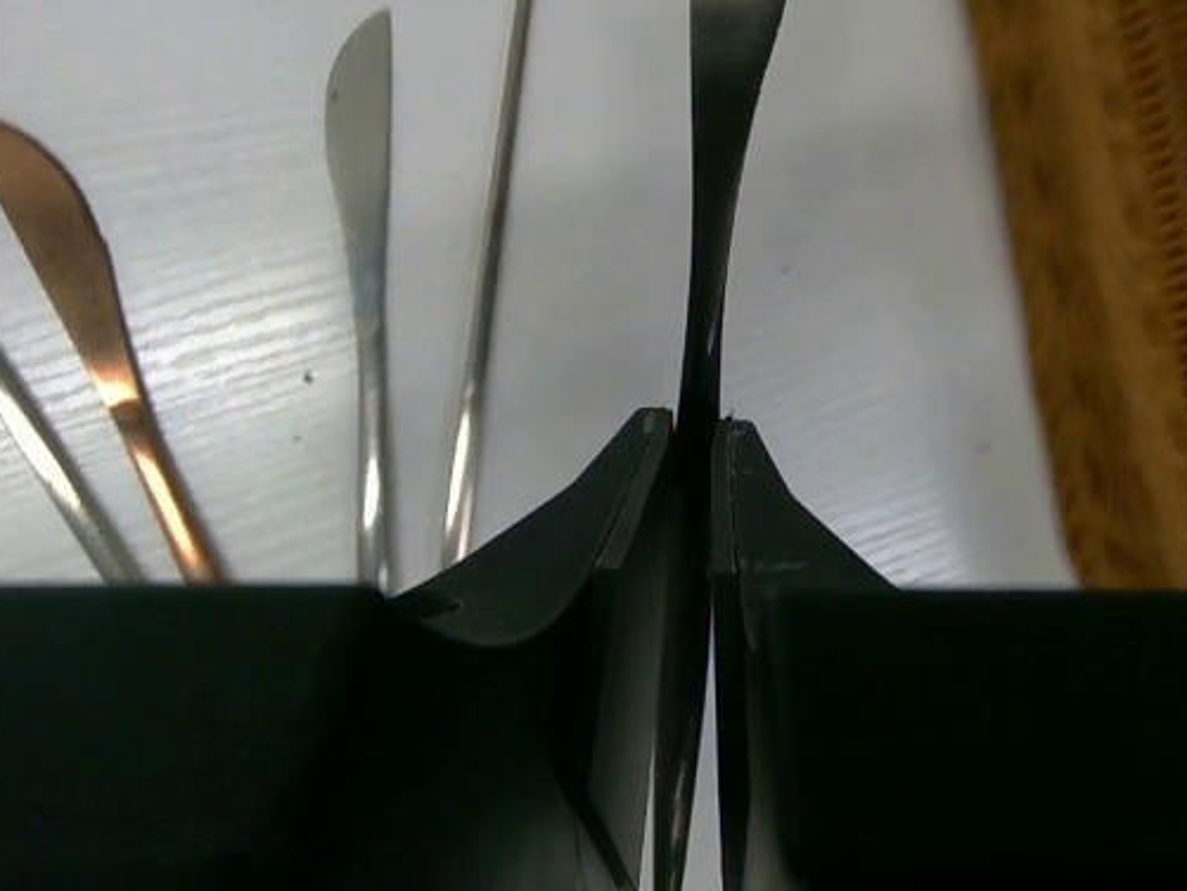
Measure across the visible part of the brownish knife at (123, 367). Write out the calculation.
Actual span ≈ 11.1 cm
Opposite edges: (3, 124), (222, 565)
Span in the image = √((222 − 3)² + (565 − 124)²) = 492 px
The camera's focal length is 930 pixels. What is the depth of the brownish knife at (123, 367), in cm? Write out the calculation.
Distance = focal length × actual span / span in the image = 930 × 11.1 / 492 = 21.0 cm
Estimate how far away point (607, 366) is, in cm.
25.1
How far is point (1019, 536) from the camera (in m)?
0.296
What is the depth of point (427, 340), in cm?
23.6
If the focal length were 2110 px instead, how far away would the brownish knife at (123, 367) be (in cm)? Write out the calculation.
Distance = focal length × actual span / span in the image = 2110 × 11.1 / 492 = 47.6 cm
